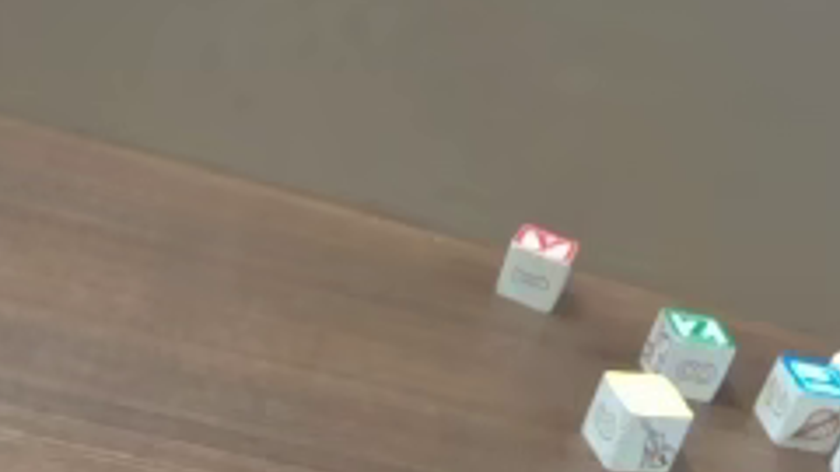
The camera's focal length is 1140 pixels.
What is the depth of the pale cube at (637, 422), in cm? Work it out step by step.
True span ~ 4.3 cm
Edge pixels: (618, 471), (657, 374)
Span in the image = sqrt((657 - 618)**2 + (471 - 374)**2) = 105 px
Distance from the camera = focal length * true span / span in the image = 1140 * 4.3 / 105 = 46.7 cm
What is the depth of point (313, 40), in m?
0.59
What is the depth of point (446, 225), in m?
0.64
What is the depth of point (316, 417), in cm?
44.6
